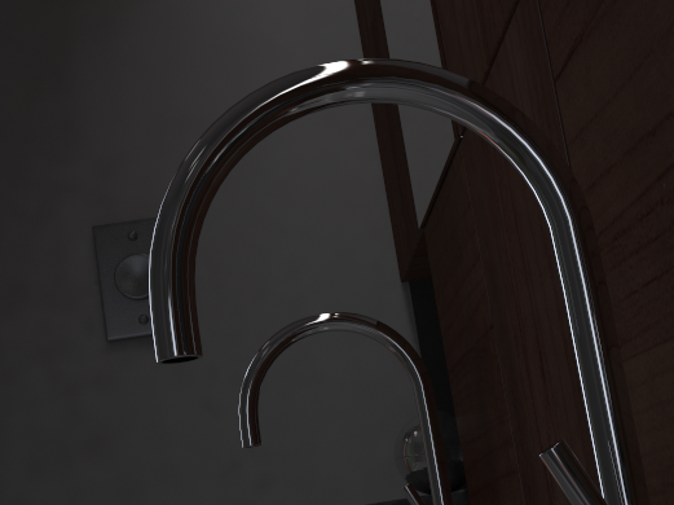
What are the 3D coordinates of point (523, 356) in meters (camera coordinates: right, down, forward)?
(0.14, 0.08, 0.85)

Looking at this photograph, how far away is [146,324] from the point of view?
5.15 ft

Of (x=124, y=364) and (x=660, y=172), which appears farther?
(x=124, y=364)

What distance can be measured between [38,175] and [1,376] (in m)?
0.28

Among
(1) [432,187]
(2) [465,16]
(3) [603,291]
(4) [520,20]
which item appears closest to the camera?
(3) [603,291]

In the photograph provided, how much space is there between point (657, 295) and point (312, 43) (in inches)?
47.4

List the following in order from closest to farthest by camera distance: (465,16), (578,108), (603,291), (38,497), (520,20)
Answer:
(603,291) < (578,108) < (520,20) < (465,16) < (38,497)

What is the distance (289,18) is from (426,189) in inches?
22.8

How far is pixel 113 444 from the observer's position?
5.06ft

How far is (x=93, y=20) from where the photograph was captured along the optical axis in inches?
66.0

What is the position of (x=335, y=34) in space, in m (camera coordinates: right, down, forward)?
(0.00, -0.31, 1.68)

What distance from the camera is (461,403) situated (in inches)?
47.0

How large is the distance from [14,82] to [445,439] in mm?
804

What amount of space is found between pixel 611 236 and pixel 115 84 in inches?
46.4

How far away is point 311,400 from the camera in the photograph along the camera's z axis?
5.13 ft

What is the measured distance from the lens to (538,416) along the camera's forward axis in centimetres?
82

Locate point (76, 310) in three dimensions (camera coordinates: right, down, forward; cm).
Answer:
(-36, 8, 158)

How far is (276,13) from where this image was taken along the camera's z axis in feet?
5.54

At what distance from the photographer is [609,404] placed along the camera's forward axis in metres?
0.46

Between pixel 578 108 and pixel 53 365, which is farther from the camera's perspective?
pixel 53 365

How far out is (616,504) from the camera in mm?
453

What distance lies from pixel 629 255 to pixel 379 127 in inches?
41.1
